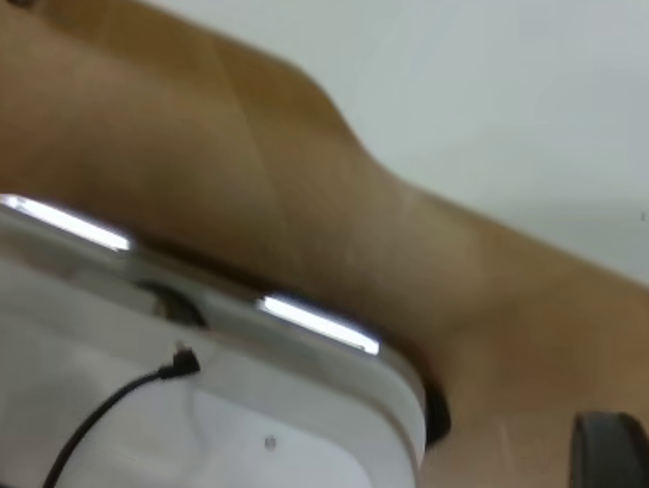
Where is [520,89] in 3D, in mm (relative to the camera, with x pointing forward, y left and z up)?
(398, -77, 61)

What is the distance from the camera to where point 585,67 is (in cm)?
39.4

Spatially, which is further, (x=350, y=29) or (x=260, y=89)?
(x=260, y=89)

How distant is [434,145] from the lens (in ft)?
1.326

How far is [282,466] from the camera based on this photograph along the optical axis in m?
0.417

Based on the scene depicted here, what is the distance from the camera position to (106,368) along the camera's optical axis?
1.394 ft

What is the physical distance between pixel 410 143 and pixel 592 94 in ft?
0.241

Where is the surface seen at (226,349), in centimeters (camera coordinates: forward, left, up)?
(41.9, 3.9, -4.2)

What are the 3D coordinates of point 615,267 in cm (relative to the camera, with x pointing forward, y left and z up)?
(40.1, -11.5, -1.0)

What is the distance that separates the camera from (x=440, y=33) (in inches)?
15.80

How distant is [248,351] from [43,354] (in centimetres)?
8.2

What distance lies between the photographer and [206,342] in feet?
1.380

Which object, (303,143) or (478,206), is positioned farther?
(303,143)

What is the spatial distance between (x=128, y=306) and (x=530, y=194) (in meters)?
0.167

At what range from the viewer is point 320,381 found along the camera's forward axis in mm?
417

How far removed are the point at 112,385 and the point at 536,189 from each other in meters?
0.186

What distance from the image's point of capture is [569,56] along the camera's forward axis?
0.395 meters

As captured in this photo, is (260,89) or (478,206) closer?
(478,206)

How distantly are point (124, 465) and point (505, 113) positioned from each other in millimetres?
207

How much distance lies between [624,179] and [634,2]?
2.70 inches

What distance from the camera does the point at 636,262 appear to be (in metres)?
0.398
